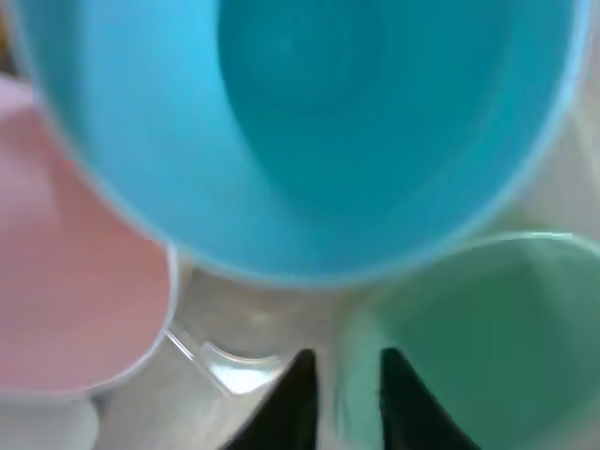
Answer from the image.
A robot ignoring depth compares the image sizes of the pink cup at (39, 275) and the green cup at (516, 338). Would it underestimate or overestimate the true size of the pink cup at (39, 275) relative to the green cup at (516, 338)? Answer: Overestimate.
Suppose a fan blew on the green cup at (516, 338) from the side that faces the centre of the picture. Which way would it get pushed, right or left? Answer: Right.
In the camera's view, should the gripper head left or right to get from the green cup at (516, 338) to the pink cup at (39, 275)? Answer: Left.
Using a depth slice that isolates whichever of the pink cup at (39, 275) and the green cup at (516, 338) is nearer, would the slice exclude the green cup at (516, 338)? Answer: Yes.
